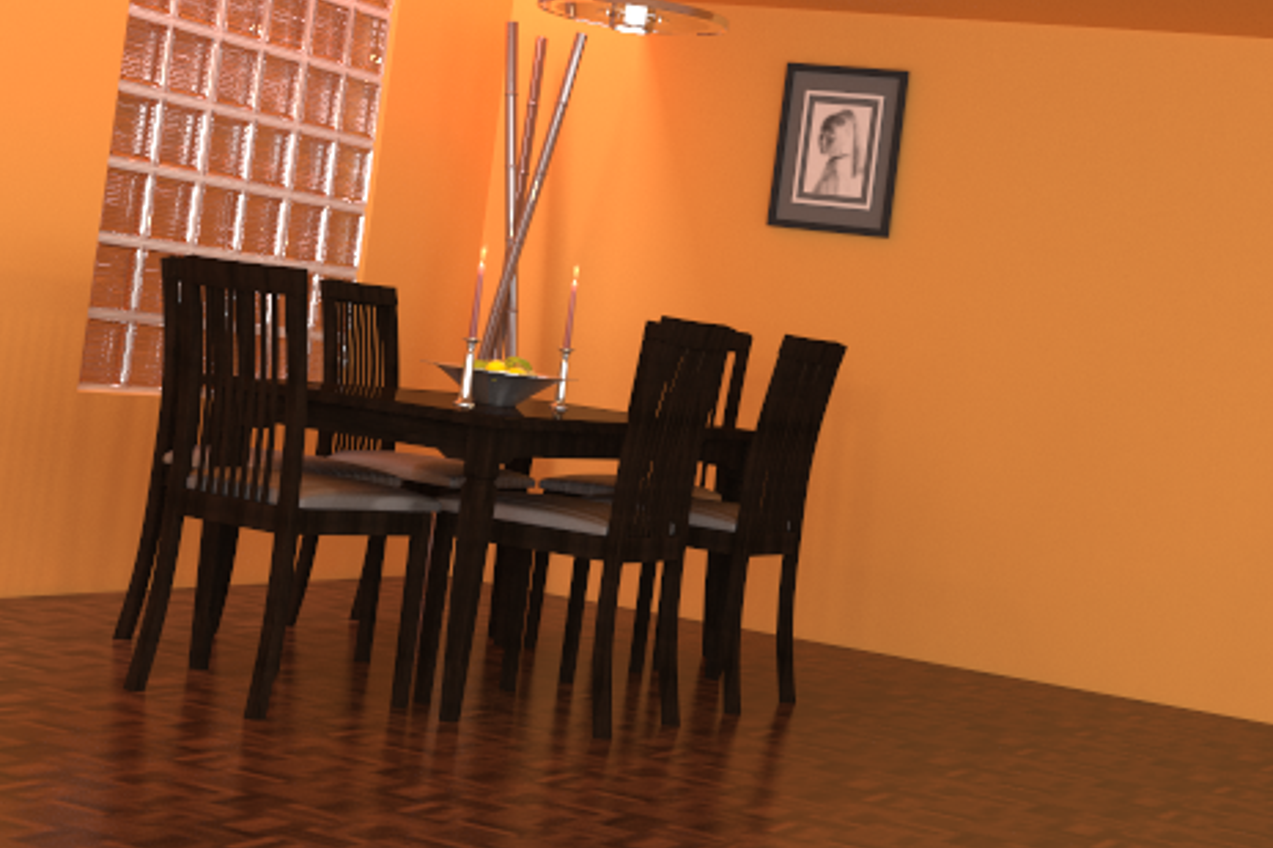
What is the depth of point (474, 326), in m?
4.87
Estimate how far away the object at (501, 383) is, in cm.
515.7
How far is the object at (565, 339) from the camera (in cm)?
541.6
